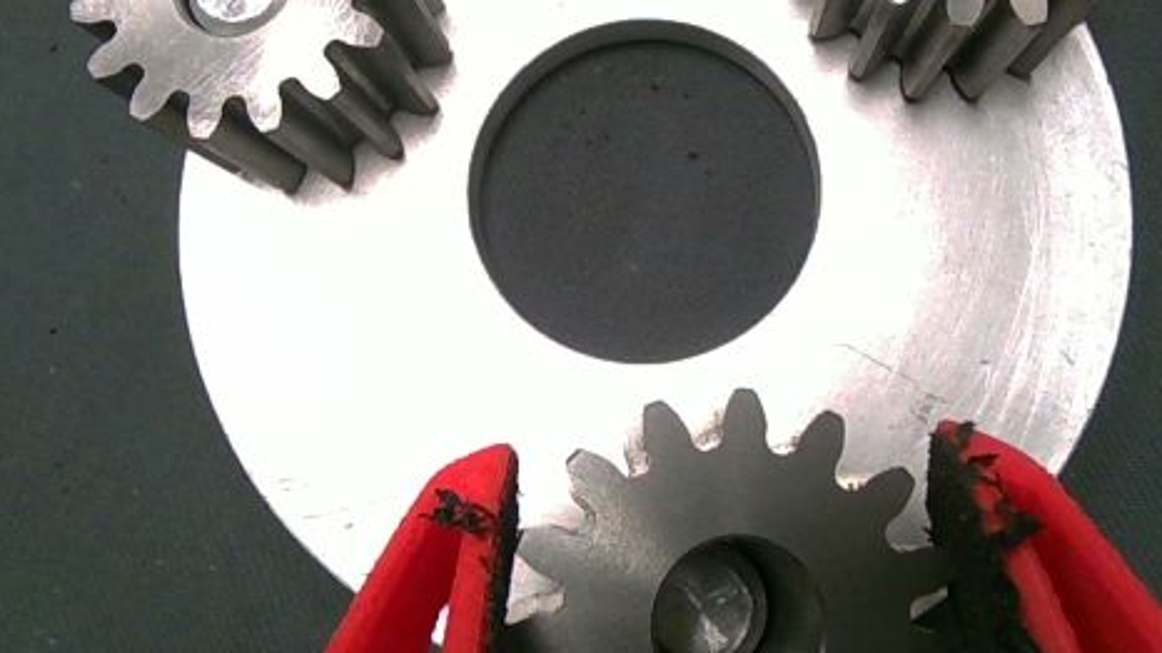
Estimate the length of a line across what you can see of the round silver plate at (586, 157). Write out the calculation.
Actual span ≈ 13.3 cm
Endpoints: (180, 225), (1100, 72)
Apparent span = √((1100 − 180)² + (225 − 72)²) = 933 px
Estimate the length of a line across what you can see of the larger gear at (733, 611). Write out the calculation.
Actual span ≈ 3.6 cm
Endpoints: (537, 611), (911, 611)
Apparent span = 911 − 537 = 374 px
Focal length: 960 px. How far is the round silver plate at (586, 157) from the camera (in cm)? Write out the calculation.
Distance from the camera = focal length × actual span ÷ apparent span = 960 × 13.3 ÷ 933 = 13.7 cm
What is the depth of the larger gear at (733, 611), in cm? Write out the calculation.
Distance from the camera = focal length × actual span ÷ apparent span = 960 × 3.6 ÷ 374 = 9.2 cm
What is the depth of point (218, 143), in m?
0.115
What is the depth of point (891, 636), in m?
0.091
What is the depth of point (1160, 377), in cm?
13.3
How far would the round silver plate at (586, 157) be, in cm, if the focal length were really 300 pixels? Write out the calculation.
Distance from the camera = focal length × actual span ÷ apparent span = 300 × 13.3 ÷ 933 = 4.3 cm
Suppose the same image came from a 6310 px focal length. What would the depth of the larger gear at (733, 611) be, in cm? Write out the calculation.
Distance from the camera = focal length × actual span ÷ apparent span = 6310 × 3.6 ÷ 374 = 60.7 cm
